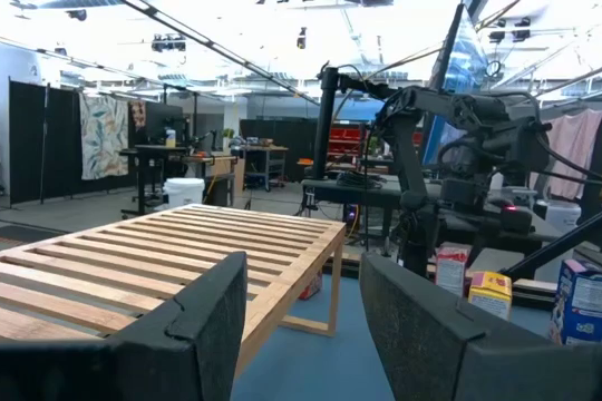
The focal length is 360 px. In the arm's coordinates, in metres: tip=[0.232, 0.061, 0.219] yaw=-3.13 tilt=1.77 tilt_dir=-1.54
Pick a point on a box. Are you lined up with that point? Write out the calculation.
Box: at (489, 290)
Going straight down, the gripper lands: below the image
Gap right in the image ≈ 0.241 m
Gap up in the image ≈ 0.282 m
Image right, in the arm's axes = (cos(yaw), sin(yaw)) = (cos(-3.13), sin(-3.13)) = (-1.000, -0.012)
Image up, in the arm's axes = (-sin(yaw), cos(yaw)) = (0.012, -1.000)
Move = gap right × image right + gap up × image up = 0.241 × (-1.000, -0.012) + 0.282 × (0.012, -1.000) = (-0.238, -0.285) m
Target = tip + move = (0.232, 0.061) + (-0.238, -0.285) = (-0.006, -0.224) m
Length of the move = √((-0.238)² + (-0.285)²) = 0.371 m
Lined up (within 0.02 m)? 0.371 ≥ 0.02, so no
